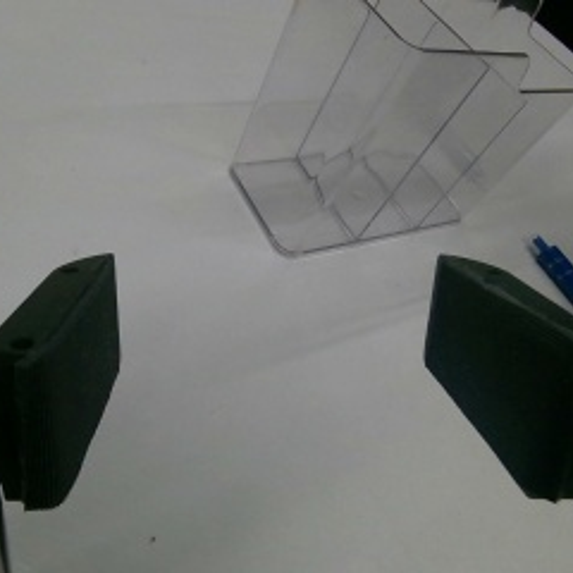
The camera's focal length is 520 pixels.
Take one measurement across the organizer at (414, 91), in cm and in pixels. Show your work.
Real size ≈ 13.5 cm
Edges: (247, 127), (547, 127)
Size in pixels = 547 − 247 = 300 px
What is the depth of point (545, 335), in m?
0.08
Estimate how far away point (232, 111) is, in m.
0.28
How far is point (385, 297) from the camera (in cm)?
23.6
